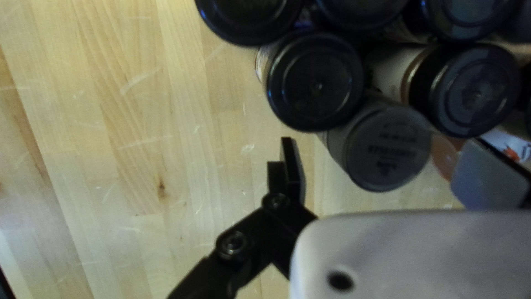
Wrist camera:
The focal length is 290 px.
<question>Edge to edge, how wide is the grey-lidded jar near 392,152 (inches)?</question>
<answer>I'd put it at 1.6 in.</answer>
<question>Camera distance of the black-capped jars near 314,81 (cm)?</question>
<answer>Looks like 12.4 cm.</answer>
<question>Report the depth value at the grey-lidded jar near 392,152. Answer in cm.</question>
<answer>I'd estimate 13.5 cm.</answer>
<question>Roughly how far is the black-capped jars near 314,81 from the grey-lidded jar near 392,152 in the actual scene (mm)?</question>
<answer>It comes to 50 mm.</answer>
